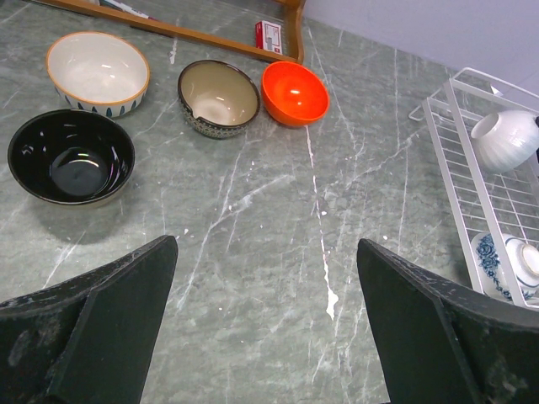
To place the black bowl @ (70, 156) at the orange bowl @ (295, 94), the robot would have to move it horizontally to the right in the image.
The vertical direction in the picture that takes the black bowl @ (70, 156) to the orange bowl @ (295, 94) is up.
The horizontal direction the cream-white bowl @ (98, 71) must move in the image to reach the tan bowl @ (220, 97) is right.
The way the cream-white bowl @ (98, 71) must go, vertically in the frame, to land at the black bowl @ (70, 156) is down.
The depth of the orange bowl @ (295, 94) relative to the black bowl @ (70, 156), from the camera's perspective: farther.
